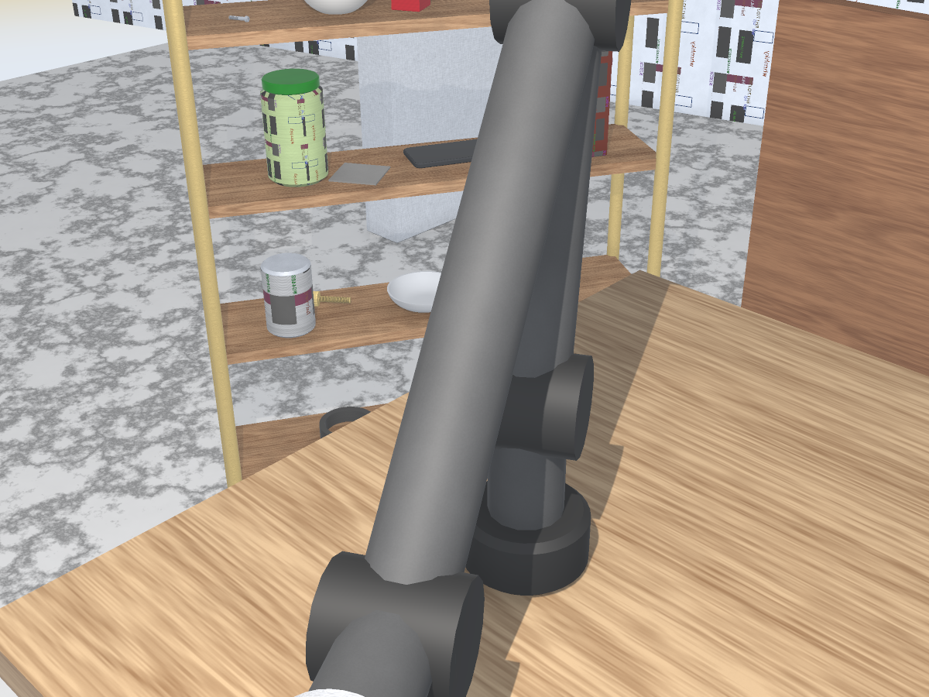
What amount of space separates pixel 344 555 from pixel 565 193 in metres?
0.199

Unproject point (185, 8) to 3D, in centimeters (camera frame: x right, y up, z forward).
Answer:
(-38.6, 47.0, 160.5)

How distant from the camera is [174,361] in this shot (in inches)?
104.39

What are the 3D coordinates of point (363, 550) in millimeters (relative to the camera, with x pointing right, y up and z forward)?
(-56, -112, 647)

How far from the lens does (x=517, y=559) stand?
0.597 m

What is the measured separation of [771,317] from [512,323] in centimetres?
68.8

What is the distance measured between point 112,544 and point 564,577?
1.642 m

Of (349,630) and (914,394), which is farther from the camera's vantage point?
(914,394)

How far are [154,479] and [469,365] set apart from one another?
6.223ft

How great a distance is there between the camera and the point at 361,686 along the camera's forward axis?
0.402 meters

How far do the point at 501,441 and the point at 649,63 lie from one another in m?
3.774

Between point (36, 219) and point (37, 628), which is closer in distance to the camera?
point (37, 628)

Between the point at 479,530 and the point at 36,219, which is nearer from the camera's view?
the point at 479,530

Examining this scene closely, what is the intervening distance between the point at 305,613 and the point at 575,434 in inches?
6.76

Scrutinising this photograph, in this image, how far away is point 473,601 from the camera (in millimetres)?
460

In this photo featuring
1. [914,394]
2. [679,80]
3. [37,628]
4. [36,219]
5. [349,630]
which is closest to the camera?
[349,630]

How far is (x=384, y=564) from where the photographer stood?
455 mm

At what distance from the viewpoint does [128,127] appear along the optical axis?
160.19 inches

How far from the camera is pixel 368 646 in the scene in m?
0.423

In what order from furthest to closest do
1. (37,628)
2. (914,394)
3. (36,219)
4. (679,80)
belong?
(679,80) > (36,219) > (914,394) > (37,628)

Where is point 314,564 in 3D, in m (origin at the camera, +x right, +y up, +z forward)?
(-0.082, -0.118, 0.637)

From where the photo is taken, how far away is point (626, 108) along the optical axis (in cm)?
186.2

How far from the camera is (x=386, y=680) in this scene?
40.9cm
